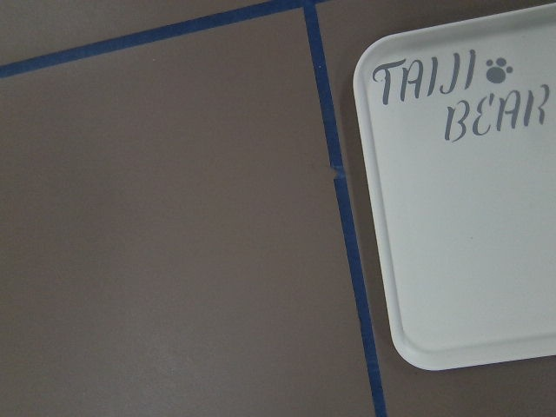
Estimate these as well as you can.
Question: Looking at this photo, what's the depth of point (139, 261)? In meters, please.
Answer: It's roughly 0.353 m from the lens.

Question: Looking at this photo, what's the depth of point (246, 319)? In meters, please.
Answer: It's roughly 0.352 m from the lens.

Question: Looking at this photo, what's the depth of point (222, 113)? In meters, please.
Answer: It's roughly 0.331 m from the lens.

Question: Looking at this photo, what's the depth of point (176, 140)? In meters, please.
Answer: It's roughly 0.337 m from the lens.

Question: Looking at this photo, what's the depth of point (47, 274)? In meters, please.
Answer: It's roughly 0.362 m from the lens.

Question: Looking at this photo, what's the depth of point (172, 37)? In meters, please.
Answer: It's roughly 0.327 m from the lens.

